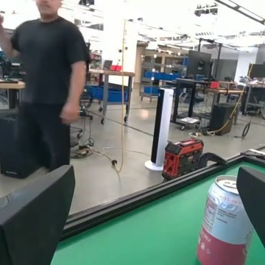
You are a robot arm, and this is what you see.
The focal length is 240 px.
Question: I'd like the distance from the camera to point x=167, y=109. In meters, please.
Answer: Around 2.414 meters.

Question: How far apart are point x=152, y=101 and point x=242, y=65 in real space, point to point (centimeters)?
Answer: Around 206.8 centimeters.

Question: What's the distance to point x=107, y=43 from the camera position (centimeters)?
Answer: Around 484.4 centimeters.

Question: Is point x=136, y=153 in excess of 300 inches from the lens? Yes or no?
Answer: No.

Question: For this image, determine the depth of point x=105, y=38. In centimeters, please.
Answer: Around 481.0 centimeters.

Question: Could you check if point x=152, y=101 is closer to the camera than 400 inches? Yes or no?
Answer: Yes.

